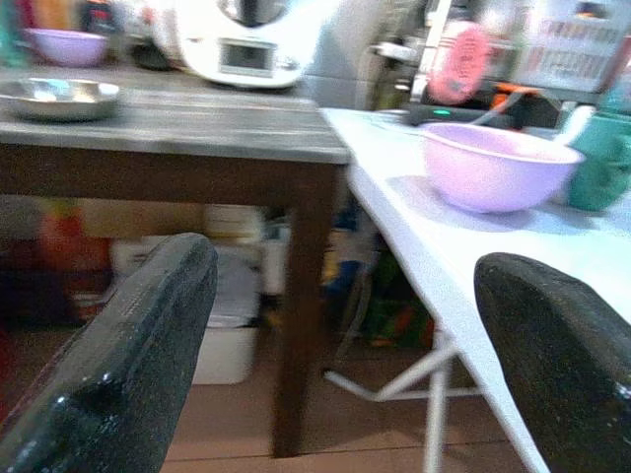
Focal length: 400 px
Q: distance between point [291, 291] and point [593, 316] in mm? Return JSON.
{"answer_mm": 607}
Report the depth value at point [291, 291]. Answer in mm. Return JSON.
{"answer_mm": 662}
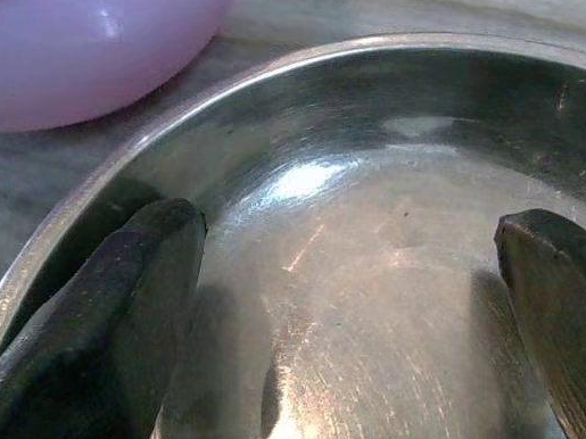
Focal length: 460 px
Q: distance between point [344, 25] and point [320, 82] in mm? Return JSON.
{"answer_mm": 62}
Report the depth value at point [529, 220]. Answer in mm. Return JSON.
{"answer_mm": 93}
